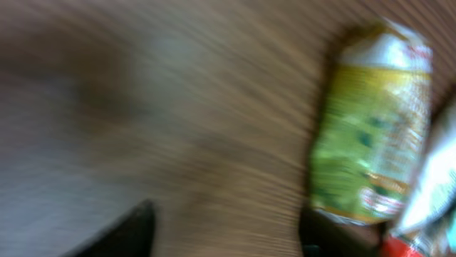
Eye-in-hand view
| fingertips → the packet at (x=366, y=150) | 115 millimetres |
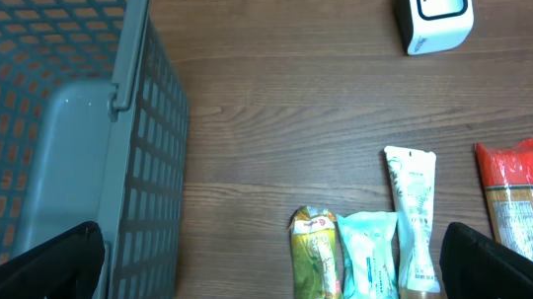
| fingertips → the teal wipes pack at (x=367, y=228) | 374 millimetres |
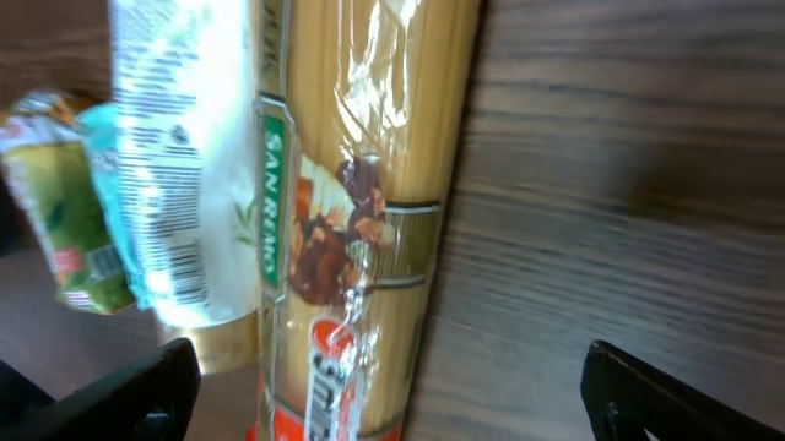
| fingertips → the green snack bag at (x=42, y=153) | 244 millimetres |
